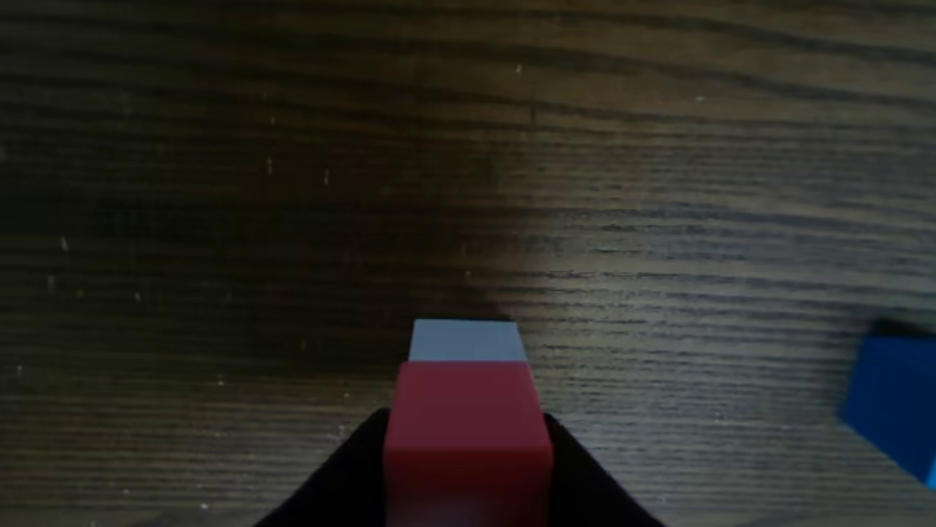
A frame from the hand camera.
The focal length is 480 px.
**Answer with one object name: which is closer to the gripper's fingertips, the red cube located at <468, 431> or the blue cube located at <892, 417>?**
The red cube

**Keeping the blue cube located at <892, 417> where it is, which way must the light grey cube located at <467, 341> be moved to reach it, right or left?**
Right

**Measured from the camera, is the red cube located at <468, 431> farther or closer than the light grey cube located at <467, 341>?**
Closer

